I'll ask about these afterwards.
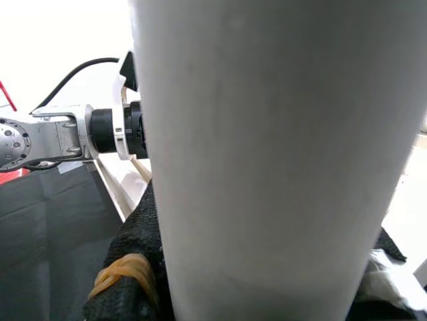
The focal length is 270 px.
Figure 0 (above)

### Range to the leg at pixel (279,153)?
Roughly 1.7 inches.

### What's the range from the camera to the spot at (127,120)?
Its depth is about 10.5 inches.

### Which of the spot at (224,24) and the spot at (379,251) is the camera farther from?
The spot at (379,251) is further.

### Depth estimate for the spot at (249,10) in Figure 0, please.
Around 1.5 inches.

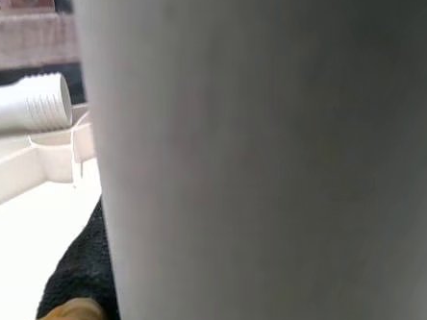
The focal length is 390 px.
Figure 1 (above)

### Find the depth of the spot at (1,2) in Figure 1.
It's roughly 40.9 inches from the lens.

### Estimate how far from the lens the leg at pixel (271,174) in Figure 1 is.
The depth is 1.8 inches.

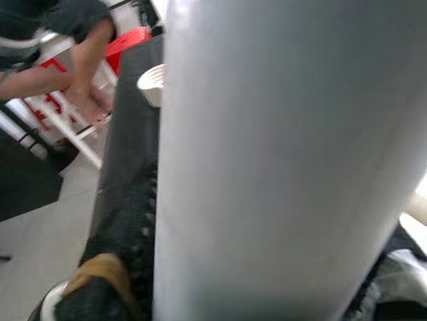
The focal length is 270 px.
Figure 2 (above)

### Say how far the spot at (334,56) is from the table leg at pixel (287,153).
The distance is about 0.6 inches.

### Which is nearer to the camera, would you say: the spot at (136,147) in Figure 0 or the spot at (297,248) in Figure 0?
the spot at (297,248) in Figure 0

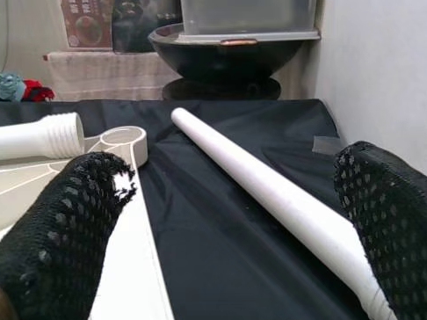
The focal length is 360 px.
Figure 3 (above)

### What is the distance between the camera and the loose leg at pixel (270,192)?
Roughly 12.1 inches from the viewpoint.

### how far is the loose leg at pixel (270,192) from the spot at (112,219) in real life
9.1 inches or so.

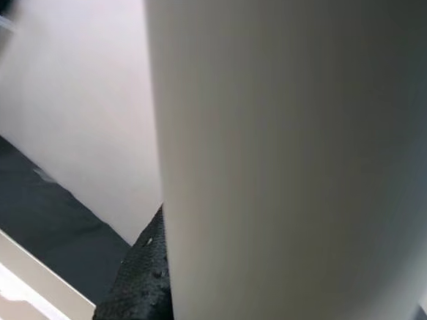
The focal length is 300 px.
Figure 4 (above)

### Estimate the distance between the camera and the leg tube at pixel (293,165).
It's about 2.0 inches away.

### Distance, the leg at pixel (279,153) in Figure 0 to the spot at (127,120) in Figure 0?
Somewhere around 9.6 inches.

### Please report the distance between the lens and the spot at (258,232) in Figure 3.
I'd estimate 12.1 inches.

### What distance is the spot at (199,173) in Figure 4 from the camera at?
Close to 2.4 inches.

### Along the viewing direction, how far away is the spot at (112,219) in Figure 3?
It's roughly 3.5 inches from the lens.

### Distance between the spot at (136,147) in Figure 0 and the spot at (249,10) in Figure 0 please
~9.9 inches

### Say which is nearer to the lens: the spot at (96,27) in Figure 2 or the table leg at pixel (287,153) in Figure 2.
I'd say the table leg at pixel (287,153) in Figure 2.

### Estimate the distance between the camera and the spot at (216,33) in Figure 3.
The depth is 28.3 inches.

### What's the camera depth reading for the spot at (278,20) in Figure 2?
That's 1.5 inches.

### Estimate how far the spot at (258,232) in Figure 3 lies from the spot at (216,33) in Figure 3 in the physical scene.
Close to 20.6 inches.

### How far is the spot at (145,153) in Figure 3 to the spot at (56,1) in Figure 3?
My estimate is 36.6 inches.

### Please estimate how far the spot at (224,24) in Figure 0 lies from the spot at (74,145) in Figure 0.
About 10.3 inches apart.

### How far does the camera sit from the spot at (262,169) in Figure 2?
The depth is 1.8 inches.

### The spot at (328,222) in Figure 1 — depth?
Somewhere near 1.9 inches.

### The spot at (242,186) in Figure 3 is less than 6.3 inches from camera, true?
nope

